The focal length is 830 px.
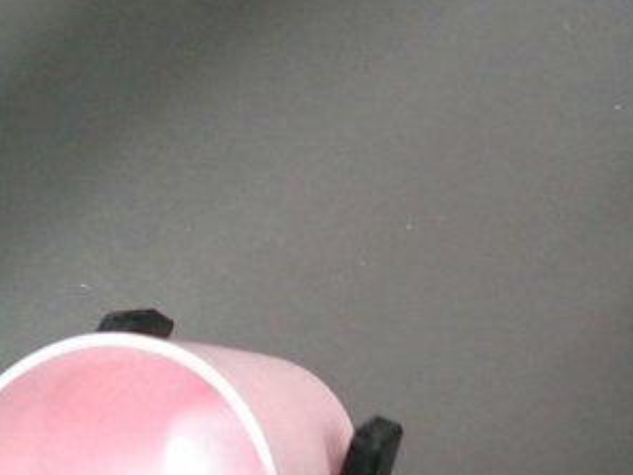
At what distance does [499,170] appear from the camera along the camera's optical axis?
1.852ft

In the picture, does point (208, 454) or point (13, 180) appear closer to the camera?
point (208, 454)

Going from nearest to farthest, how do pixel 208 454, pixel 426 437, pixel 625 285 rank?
1. pixel 208 454
2. pixel 625 285
3. pixel 426 437

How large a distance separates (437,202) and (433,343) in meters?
0.102

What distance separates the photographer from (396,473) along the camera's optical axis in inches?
23.92

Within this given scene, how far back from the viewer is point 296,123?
0.592 m

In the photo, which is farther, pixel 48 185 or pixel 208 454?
pixel 48 185

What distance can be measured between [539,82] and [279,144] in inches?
7.29

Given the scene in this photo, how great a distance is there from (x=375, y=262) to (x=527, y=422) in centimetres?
16.1

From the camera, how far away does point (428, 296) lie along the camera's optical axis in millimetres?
586

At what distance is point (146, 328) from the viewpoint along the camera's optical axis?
0.266 metres

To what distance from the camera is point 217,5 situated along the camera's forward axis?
1.947 feet

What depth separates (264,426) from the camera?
0.590ft

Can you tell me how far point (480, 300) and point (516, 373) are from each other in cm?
6.0

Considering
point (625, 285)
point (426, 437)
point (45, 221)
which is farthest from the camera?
point (45, 221)

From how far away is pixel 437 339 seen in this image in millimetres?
589

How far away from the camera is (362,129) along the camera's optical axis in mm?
582

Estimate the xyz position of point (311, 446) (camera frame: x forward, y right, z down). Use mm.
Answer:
(204, -1, 52)

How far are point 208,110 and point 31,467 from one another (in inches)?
16.10

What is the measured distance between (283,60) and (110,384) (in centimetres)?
39.0

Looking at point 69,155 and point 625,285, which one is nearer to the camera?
point 625,285

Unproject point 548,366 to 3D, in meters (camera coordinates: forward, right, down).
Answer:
(0.573, 0.166, 0.093)

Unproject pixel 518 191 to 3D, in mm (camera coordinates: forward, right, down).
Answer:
(564, 140, -32)
